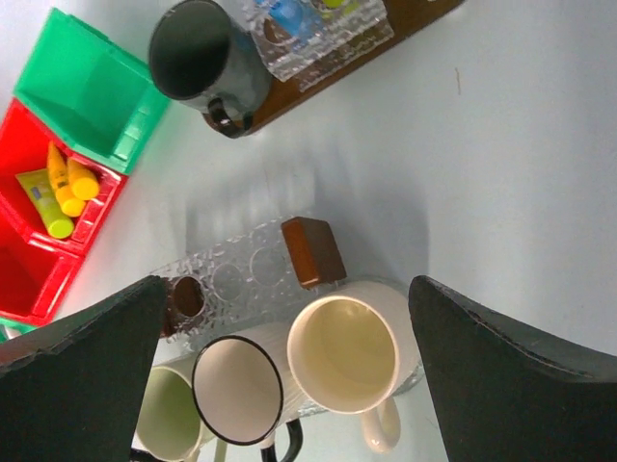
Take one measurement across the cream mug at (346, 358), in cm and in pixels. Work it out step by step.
True size ~ 9.6 cm
Endpoints: (288, 344), (409, 375)
Size in pixels = sqrt((409 - 288)**2 + (375 - 344)**2) = 125 px
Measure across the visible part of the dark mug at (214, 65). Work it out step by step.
True size ~ 11.6 cm
Endpoints: (157, 26), (264, 99)
Size in pixels = sqrt((264 - 157)**2 + (99 - 26)**2) = 130 px
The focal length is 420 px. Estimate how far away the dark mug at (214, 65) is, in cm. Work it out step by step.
Distance = focal length * true size / size in pixels = 420 * 11.6 / 130 = 37.5 cm
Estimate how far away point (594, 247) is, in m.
0.321
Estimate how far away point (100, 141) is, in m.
0.520
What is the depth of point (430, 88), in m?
0.378
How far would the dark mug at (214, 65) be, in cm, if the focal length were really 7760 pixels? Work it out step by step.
Distance = focal length * true size / size in pixels = 7760 * 11.6 / 130 = 692.4 cm
